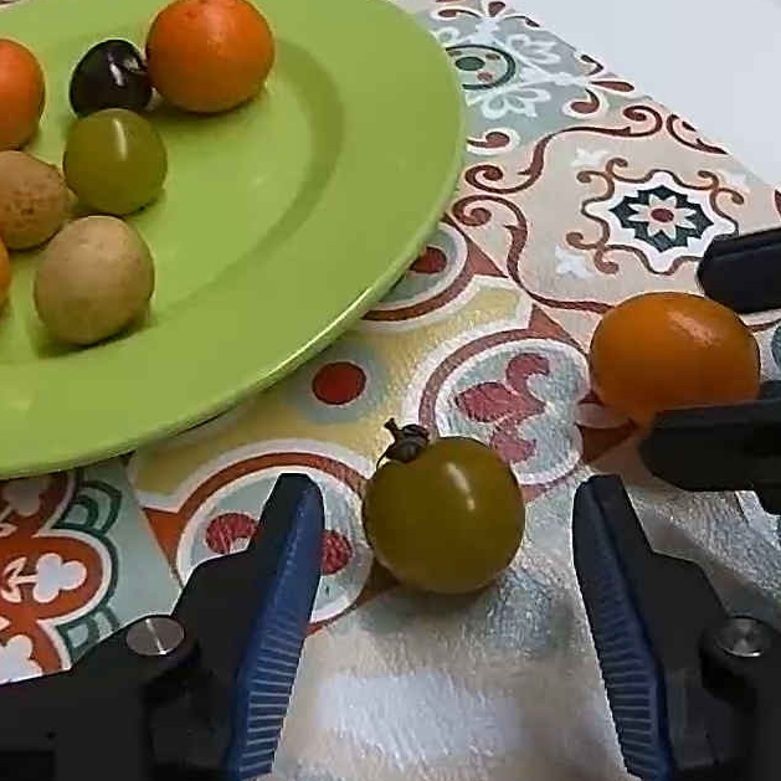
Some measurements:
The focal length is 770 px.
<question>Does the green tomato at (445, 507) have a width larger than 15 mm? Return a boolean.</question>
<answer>true</answer>
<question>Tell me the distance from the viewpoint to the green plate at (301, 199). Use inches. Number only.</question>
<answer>7.6</answer>
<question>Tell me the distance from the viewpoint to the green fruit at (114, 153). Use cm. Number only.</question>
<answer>17.9</answer>
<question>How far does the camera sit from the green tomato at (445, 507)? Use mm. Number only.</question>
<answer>120</answer>
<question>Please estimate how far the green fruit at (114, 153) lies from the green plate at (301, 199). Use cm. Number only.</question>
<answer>5.0</answer>
